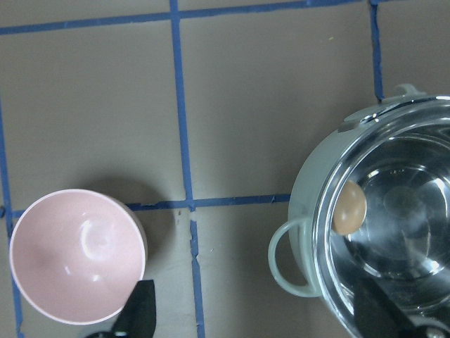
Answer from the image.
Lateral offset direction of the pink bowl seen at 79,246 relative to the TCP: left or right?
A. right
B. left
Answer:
B.
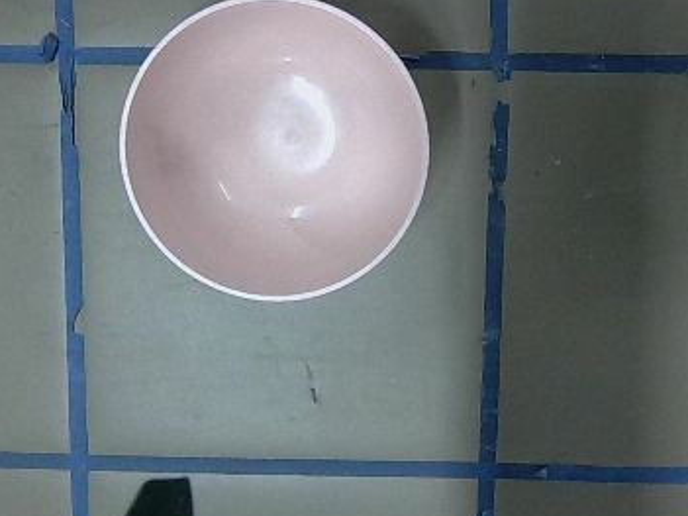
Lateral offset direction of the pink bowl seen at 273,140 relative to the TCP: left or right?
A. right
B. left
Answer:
B.
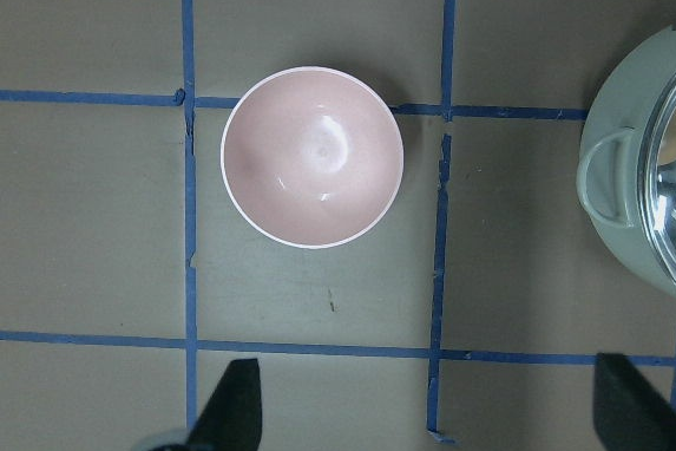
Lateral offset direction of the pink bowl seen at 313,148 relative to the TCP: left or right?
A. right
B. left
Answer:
B.
